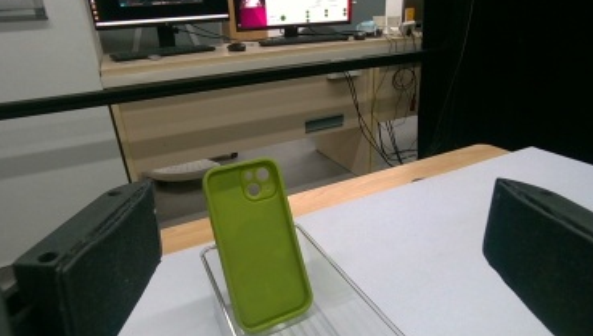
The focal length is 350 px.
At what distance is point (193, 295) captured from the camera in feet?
1.209

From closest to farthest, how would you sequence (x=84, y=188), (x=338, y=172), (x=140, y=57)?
(x=84, y=188)
(x=140, y=57)
(x=338, y=172)

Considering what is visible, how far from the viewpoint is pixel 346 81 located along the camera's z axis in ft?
5.471

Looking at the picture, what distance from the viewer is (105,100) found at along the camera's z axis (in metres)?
0.971

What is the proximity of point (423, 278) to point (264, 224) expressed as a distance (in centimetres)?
18.5

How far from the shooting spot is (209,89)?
1.086 metres

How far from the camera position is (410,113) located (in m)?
1.920

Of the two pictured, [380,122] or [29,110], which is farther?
[380,122]

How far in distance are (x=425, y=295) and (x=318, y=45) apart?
1.371 meters

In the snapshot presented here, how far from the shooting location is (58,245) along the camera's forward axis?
0.059 meters

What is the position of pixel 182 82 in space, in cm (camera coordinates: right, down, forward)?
(-34.9, -26.0, 105.2)

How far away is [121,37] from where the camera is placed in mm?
1836

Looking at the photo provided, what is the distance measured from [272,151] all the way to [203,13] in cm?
103.5

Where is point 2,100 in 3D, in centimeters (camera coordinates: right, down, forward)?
(-94.3, -21.7, 107.4)

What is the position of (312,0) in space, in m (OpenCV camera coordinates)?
(0.079, -0.851, 1.779)

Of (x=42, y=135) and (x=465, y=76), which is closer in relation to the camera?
(x=42, y=135)

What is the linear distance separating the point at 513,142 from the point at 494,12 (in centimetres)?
52.1

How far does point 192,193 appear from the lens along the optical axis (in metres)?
1.900

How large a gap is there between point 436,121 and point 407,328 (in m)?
1.457

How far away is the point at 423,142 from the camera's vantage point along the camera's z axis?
1.729m

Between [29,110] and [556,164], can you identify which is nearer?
[556,164]

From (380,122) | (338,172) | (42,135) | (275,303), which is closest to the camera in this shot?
(275,303)

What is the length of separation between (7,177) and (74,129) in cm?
27.6
